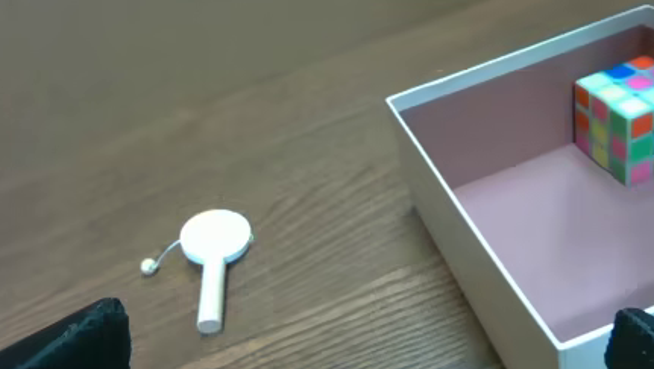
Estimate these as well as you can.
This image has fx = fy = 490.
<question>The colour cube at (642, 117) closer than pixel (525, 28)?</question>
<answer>yes</answer>
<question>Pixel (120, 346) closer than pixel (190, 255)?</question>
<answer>yes</answer>
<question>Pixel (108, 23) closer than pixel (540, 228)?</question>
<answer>no</answer>
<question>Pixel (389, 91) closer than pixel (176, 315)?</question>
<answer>no</answer>
